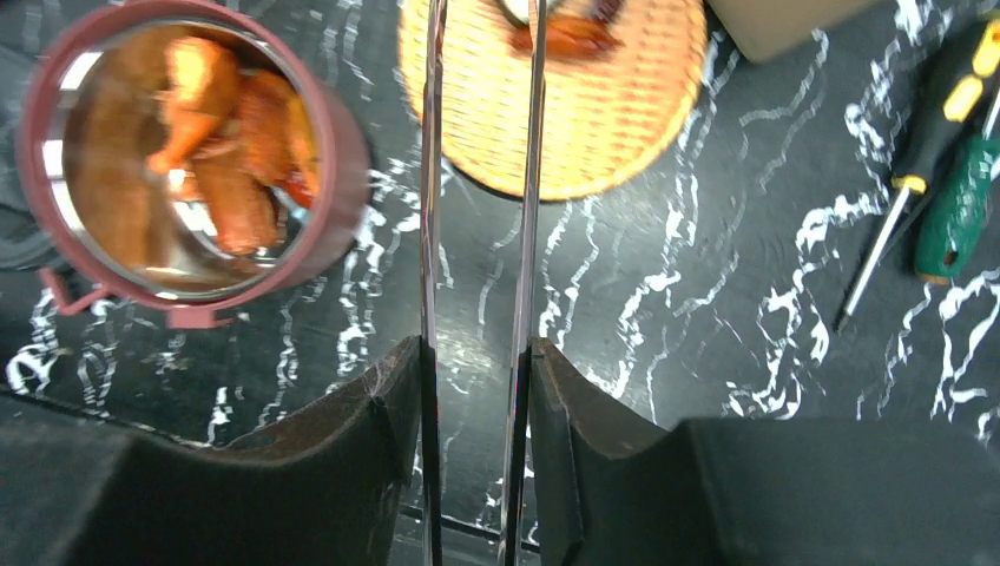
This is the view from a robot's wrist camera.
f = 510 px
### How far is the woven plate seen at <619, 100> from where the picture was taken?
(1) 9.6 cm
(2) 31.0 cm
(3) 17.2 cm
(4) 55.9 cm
2

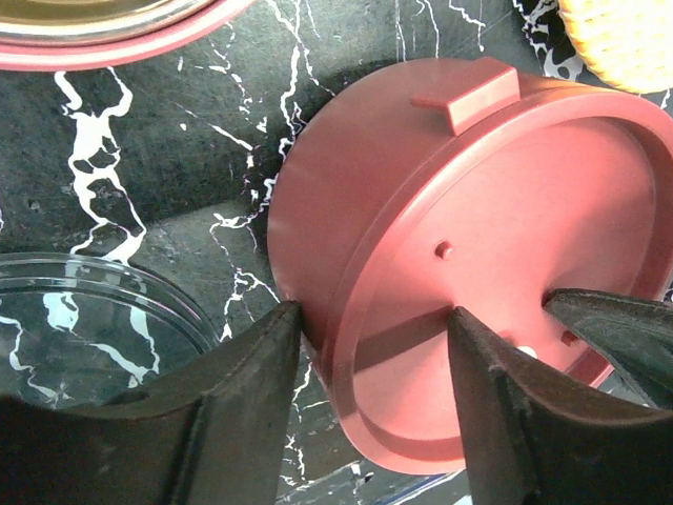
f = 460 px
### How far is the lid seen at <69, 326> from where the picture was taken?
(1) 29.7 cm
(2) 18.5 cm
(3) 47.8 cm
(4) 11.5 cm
2

